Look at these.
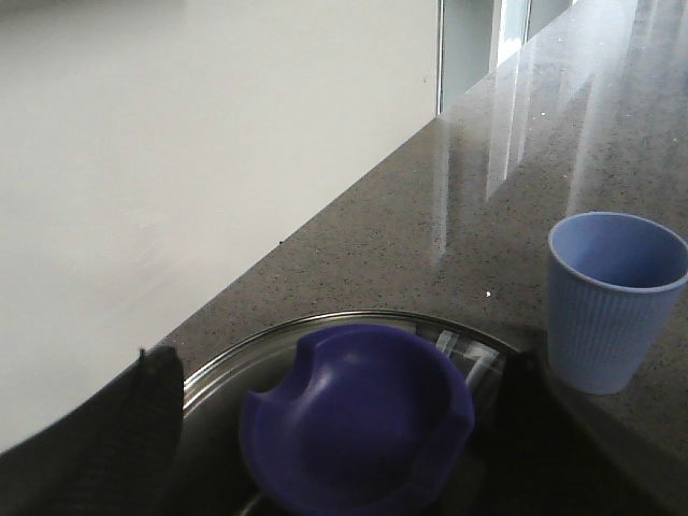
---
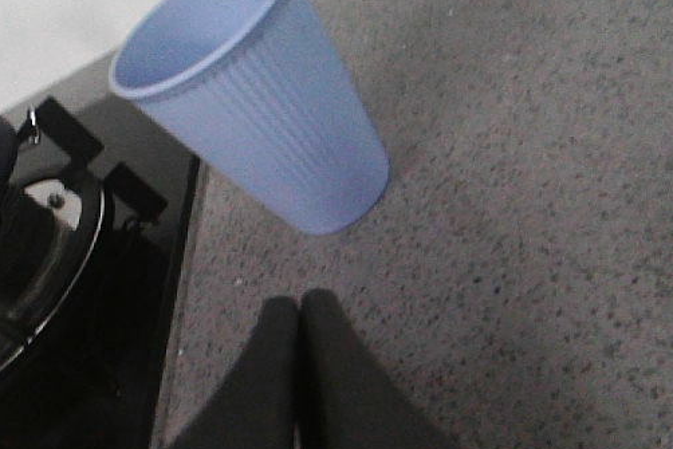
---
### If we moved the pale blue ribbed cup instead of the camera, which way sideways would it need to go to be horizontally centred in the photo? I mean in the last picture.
right

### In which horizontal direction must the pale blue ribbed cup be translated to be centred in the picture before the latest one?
left

